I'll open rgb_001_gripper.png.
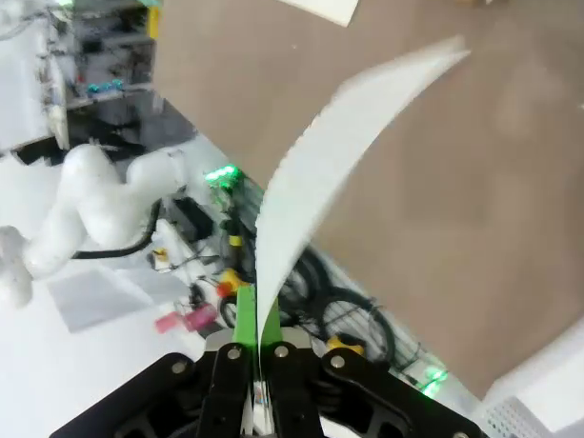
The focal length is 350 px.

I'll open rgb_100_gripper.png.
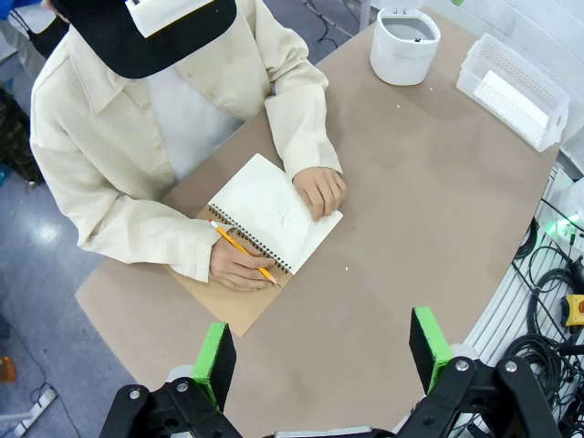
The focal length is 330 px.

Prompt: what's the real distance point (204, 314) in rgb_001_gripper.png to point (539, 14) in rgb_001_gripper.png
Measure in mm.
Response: 1125

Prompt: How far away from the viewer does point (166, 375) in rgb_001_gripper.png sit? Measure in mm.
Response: 89

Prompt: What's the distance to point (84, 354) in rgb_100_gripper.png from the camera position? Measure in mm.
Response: 1309

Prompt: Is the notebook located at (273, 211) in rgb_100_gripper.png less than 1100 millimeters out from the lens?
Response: Yes

